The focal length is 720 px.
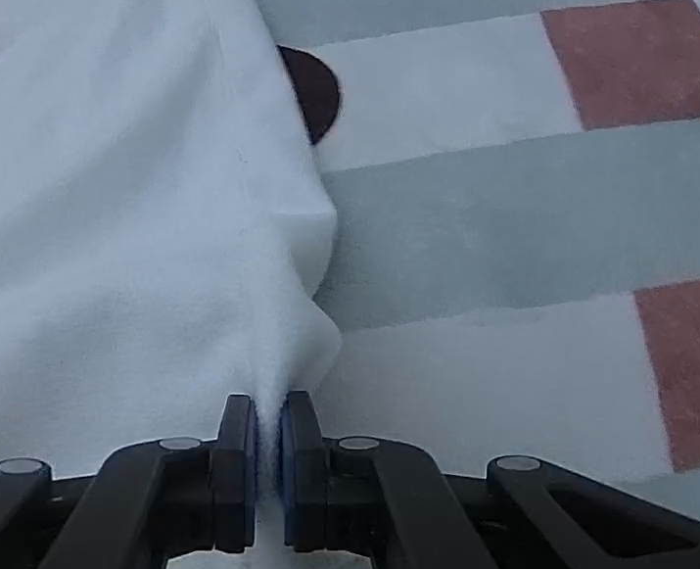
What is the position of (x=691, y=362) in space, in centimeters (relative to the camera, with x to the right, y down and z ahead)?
(9.6, 2.2, 18.5)

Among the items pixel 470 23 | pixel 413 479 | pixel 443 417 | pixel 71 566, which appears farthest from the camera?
pixel 470 23

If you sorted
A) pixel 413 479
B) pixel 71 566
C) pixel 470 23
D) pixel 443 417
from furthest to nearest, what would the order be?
pixel 470 23 > pixel 443 417 > pixel 413 479 > pixel 71 566

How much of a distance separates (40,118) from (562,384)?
0.219 m

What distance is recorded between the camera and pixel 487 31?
0.870 ft

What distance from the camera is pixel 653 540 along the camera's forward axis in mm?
77

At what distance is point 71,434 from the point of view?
0.172 meters

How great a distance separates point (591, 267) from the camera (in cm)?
20.5

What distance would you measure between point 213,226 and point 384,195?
0.203 ft

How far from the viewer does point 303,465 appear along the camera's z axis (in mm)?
102

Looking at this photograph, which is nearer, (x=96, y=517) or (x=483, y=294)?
(x=96, y=517)

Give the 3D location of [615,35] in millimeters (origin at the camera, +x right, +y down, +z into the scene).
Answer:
(105, -93, 253)

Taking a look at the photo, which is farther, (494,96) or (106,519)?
(494,96)

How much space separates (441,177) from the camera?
0.232 m

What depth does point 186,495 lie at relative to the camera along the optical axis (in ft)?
0.313

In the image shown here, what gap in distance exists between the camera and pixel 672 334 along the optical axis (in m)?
0.190

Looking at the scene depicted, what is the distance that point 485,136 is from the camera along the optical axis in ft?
0.779

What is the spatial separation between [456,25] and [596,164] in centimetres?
8.7

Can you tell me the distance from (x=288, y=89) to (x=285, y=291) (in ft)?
0.351

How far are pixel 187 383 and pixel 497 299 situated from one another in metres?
0.091

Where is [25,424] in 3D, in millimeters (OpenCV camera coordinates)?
(-85, 38, 175)

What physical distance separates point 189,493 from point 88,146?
0.586 feet
